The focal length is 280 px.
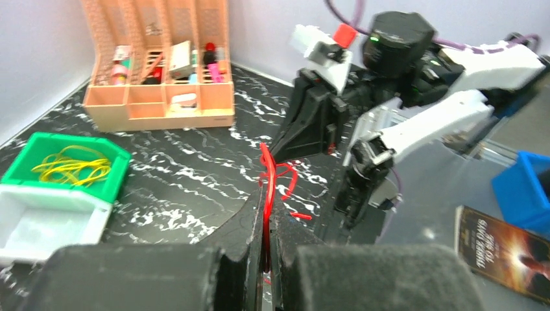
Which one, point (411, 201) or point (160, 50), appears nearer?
point (411, 201)

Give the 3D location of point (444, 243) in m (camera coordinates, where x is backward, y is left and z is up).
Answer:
(-0.620, -0.390, -0.192)

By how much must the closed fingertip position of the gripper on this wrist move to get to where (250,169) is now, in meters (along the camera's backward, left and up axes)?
(-0.516, 0.043, -0.009)

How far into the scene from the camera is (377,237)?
1.999 ft

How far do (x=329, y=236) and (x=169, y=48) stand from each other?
2.215ft

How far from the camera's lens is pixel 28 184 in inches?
19.57

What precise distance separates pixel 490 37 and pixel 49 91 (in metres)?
1.040

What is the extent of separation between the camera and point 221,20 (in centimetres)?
79.7

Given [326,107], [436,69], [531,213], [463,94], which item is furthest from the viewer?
[531,213]

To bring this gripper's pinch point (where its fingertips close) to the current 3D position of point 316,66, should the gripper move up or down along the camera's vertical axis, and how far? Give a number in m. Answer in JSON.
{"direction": "up", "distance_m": 0.117}

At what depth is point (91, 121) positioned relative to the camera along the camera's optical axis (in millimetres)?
688

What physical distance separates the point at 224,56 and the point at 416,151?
618mm

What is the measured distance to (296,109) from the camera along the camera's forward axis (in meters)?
0.346

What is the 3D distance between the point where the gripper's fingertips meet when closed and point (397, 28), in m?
0.262

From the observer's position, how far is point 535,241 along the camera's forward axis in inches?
24.84

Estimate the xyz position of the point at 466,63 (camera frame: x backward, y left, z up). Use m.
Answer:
(-0.390, -0.277, 0.133)

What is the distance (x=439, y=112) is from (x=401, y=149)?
3.96 inches

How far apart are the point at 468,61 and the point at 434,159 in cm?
42.1

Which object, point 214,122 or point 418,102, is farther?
point 214,122

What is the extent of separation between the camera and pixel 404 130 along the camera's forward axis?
1.809 ft

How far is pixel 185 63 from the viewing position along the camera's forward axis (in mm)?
777

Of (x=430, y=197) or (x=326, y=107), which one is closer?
(x=326, y=107)

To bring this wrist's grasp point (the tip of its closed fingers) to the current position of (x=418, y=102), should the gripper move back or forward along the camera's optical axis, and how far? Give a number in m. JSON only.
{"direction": "forward", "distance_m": 0.226}

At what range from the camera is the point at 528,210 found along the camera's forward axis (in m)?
0.608

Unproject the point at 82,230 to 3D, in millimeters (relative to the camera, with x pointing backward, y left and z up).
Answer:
(-538, 363, -140)

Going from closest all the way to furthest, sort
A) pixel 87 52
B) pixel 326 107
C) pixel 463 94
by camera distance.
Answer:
pixel 326 107 → pixel 463 94 → pixel 87 52

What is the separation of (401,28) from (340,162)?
436mm
